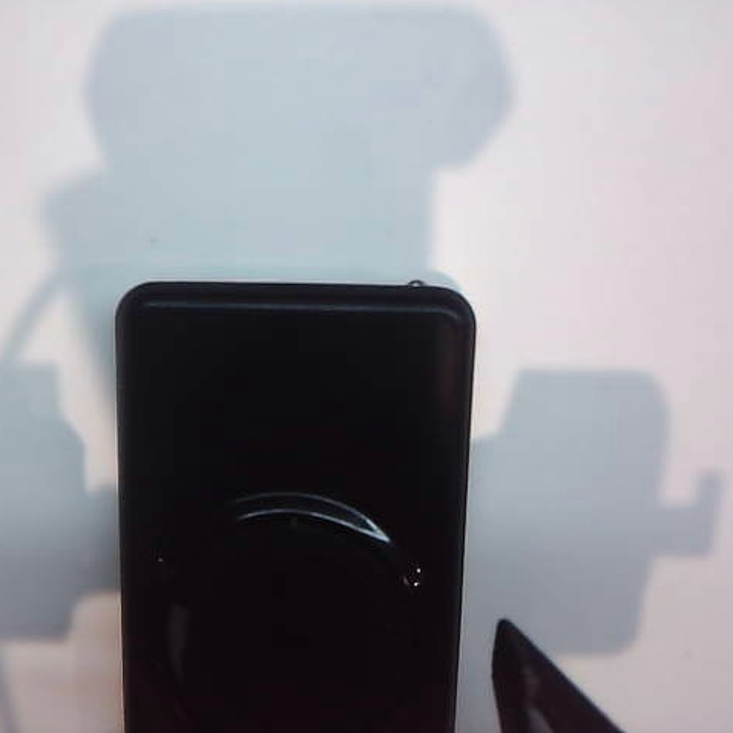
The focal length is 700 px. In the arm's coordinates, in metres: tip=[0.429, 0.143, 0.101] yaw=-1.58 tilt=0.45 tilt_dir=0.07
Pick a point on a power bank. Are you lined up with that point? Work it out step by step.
Power bank: at (295, 503)
Where the gripper would land: (247, 533)
Error right in the picture ≈ 0.010 m
Error up in the picture ≈ 0.006 m
Picture right, in the arm's axes = (cos(yaw), sin(yaw)) = (cos(-1.58), sin(-1.58)) = (-0.009, -1.000)
Picture up, in the arm's axes = (-sin(yaw), cos(yaw)) = (1.000, -0.009)
Move = error right · picture right + error up · picture up = 0.010 · (-0.009, -1.000) + 0.006 · (1.000, -0.009) = (0.006, -0.010) m
Target = tip + move = (0.429, 0.143) + (0.006, -0.010) = (0.435, 0.133) m
Distance to move = √(0.006² + (-0.010)²) = 0.012 m
Lined up (within 0.02 m)? 0.012 < 0.02, so yes
